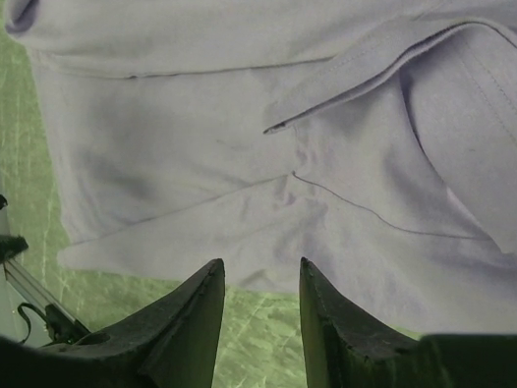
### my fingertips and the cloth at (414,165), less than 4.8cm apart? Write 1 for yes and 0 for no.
0

